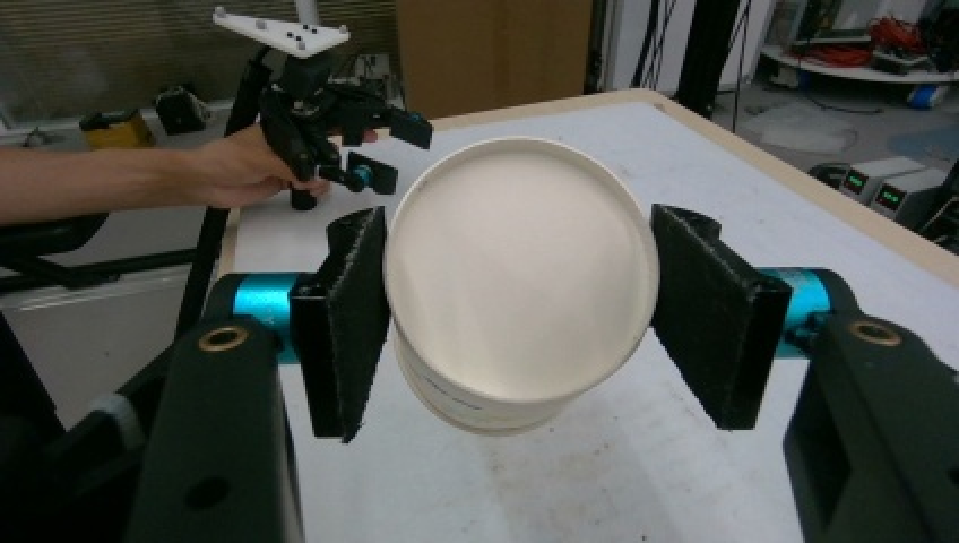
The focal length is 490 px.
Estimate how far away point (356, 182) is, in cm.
36.4
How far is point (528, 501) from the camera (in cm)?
24.4
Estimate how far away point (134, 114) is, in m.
1.72
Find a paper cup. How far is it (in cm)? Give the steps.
Location: (521, 265)
Edge pixels: (433, 169), (589, 385)
Size in the image = sqrt((589 - 433)^2 + (385 - 169)^2) = 266 px
True size ≈ 5.4 cm
Distance = focal length * true size / size in the image = 490 * 5.4 / 266 = 9.9 cm
